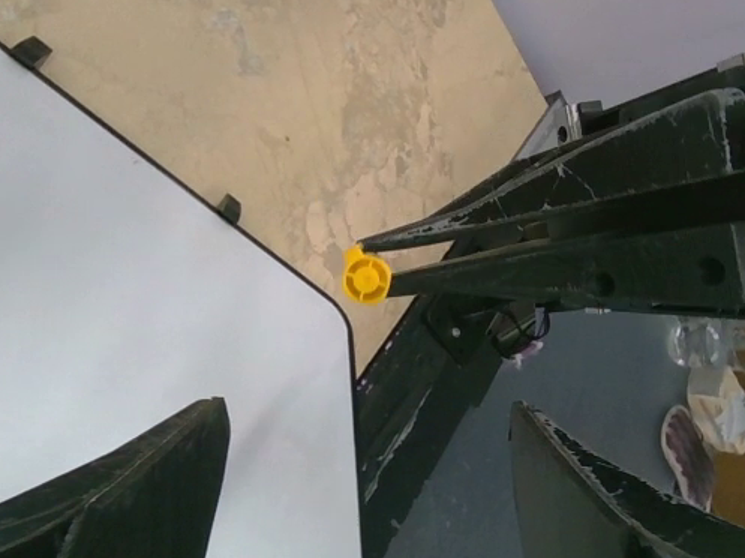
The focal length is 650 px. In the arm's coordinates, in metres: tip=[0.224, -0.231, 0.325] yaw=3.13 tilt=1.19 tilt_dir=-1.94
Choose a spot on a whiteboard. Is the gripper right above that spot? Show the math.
Whiteboard: at (12, 296)
Going straight down, the gripper lands at: (109, 427)
Gap right in the picture: about -0.040 m
Gap up in the picture: about 0.056 m
Picture right, in the arm's axes = (cos(yaw), sin(yaw)) = (cos(3.13), sin(3.13)) = (-1.000, 0.012)
Picture up, in the arm's axes = (-sin(yaw), cos(yaw)) = (-0.012, -1.000)
Move = gap right * picture right + gap up * picture up = -0.040 * (-1.000, 0.012) + 0.056 * (-0.012, -1.000) = (0.039, -0.056) m
Target = tip + move = (0.224, -0.231) + (0.039, -0.056) = (0.263, -0.287) m
Length of the move = sqrt(0.039^2 + (-0.056)^2) = 0.068 m
Lined up (within 0.02 m)? 0.068 >= 0.02, so no
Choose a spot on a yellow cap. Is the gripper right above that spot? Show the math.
Yellow cap: at (365, 279)
Going straight down, the gripper lands at: (109, 427)
Gap right in the picture: about 0.002 m
Gap up in the picture: about 0.033 m
Picture right, in the arm's axes = (cos(yaw), sin(yaw)) = (cos(3.13), sin(3.13)) = (-1.000, 0.012)
Picture up, in the arm's axes = (-sin(yaw), cos(yaw)) = (-0.012, -1.000)
Move = gap right * picture right + gap up * picture up = 0.002 * (-1.000, 0.012) + 0.033 * (-0.012, -1.000) = (-0.002, -0.033) m
Target = tip + move = (0.224, -0.231) + (-0.002, -0.033) = (0.222, -0.264) m
Length of the move = sqrt((-0.002)^2 + (-0.033)^2) = 0.033 m
Lined up (within 0.02 m)? 0.033 >= 0.02, so no
